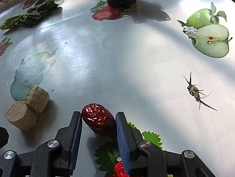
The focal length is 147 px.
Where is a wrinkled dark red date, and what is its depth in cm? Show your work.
Position in the image: (98, 122)
Endpoints: (85, 105), (111, 132)
Size in the image = √((111 − 85)² + (132 − 105)²) = 37 px
Physical size ≈ 3.1 cm
Distance = focal length × physical size / size in the image = 147 × 3.1 / 37 = 12.3 cm
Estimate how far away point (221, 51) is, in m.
0.128
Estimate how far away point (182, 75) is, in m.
0.136
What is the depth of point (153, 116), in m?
0.121
